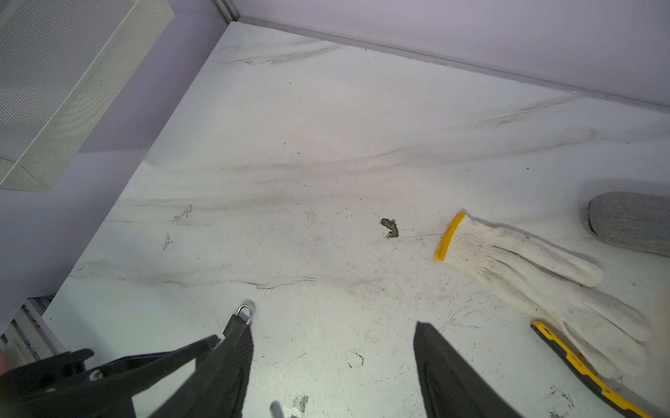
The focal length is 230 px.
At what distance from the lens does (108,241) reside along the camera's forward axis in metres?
0.46

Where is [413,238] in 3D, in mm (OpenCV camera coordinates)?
(115, 47, 328)

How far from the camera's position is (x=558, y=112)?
0.33 m

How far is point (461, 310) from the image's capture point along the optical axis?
0.29 m

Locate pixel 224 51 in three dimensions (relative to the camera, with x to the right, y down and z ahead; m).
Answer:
(-0.244, -0.323, 0.537)

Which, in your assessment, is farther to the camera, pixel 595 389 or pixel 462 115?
pixel 462 115

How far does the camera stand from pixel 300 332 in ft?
1.08

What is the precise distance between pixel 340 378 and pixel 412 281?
150mm

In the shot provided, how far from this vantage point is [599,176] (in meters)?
0.29

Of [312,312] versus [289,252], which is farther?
[289,252]

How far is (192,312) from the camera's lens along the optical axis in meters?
0.38

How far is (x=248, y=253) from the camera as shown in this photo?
382 millimetres

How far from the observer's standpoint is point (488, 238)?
0.976 ft

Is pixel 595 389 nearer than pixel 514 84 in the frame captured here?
Yes

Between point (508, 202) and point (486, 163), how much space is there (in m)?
0.06

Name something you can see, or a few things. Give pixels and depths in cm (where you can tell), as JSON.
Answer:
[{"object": "white glove", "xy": [525, 274], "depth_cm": 27.1}, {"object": "grey fabric roll", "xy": [631, 220]}]

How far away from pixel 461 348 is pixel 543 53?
39.2 cm

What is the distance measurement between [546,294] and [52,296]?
0.85m
